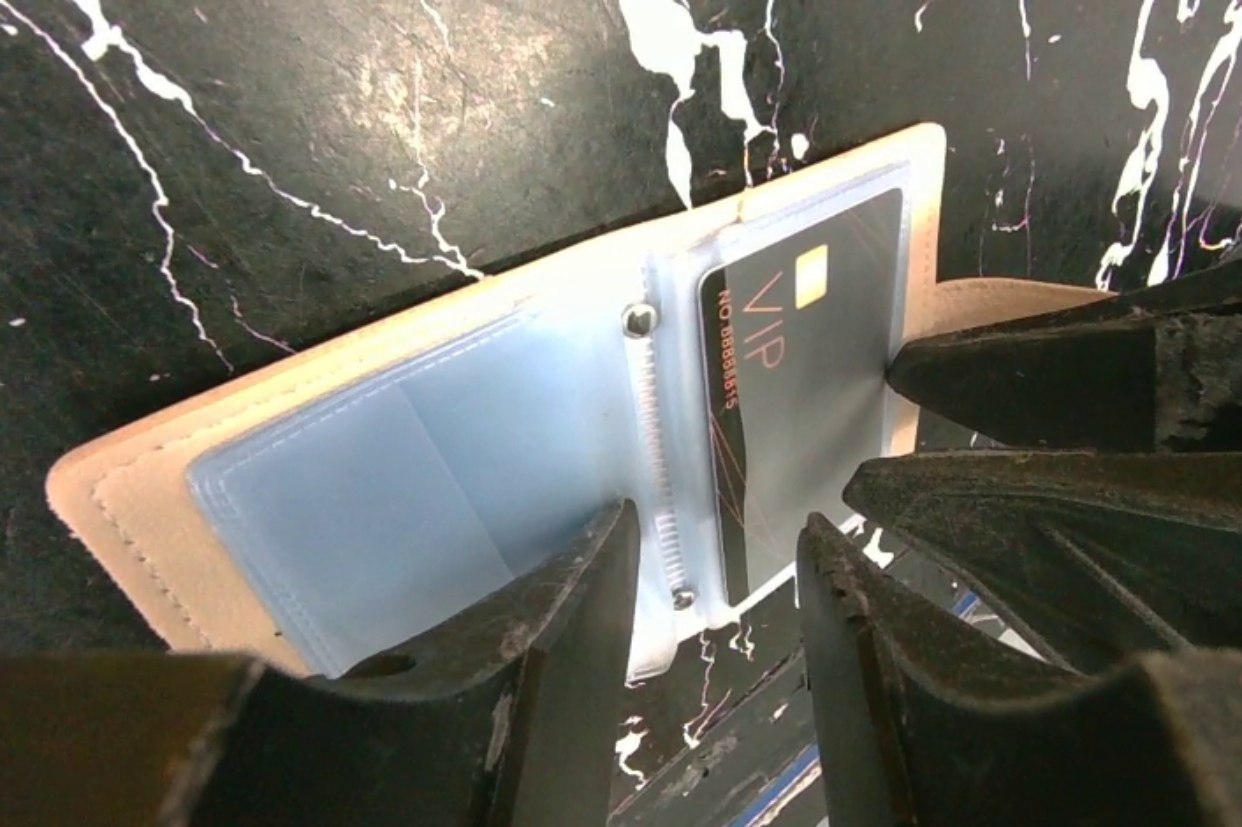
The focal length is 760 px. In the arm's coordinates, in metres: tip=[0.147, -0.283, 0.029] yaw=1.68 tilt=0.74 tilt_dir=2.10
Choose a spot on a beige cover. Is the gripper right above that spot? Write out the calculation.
Beige cover: at (118, 483)
Where the gripper would land: (686, 500)
Gap right in the picture ≈ -0.081 m
Gap up in the picture ≈ 0.044 m
Picture right, in the arm's axes = (cos(yaw), sin(yaw)) = (cos(1.68), sin(1.68)) = (-0.109, 0.994)
Picture up, in the arm's axes = (-sin(yaw), cos(yaw)) = (-0.994, -0.109)
Move = gap right * picture right + gap up * picture up = -0.081 * (-0.109, 0.994) + 0.044 * (-0.994, -0.109) = (-0.035, -0.085) m
Goal = tip + move = (0.147, -0.283) + (-0.035, -0.085) = (0.112, -0.368) m
Distance to move = sqrt((-0.035)^2 + (-0.085)^2) = 0.092 m
Lined up (within 0.02 m)? 0.092 >= 0.02, so no
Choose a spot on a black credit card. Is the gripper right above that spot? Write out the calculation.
Black credit card: at (801, 300)
Where the gripper would land: (686, 500)
Gap right in the picture ≈ 0.029 m
Gap up in the picture ≈ 0.035 m
Picture right, in the arm's axes = (cos(yaw), sin(yaw)) = (cos(1.68), sin(1.68)) = (-0.109, 0.994)
Picture up, in the arm's axes = (-sin(yaw), cos(yaw)) = (-0.994, -0.109)
Move = gap right * picture right + gap up * picture up = 0.029 * (-0.109, 0.994) + 0.035 * (-0.994, -0.109) = (-0.038, 0.025) m
Goal = tip + move = (0.147, -0.283) + (-0.038, 0.025) = (0.109, -0.258) m
Distance to move = sqrt((-0.038)^2 + 0.025^2) = 0.045 m
Lined up (within 0.02 m)? 0.045 >= 0.02, so no
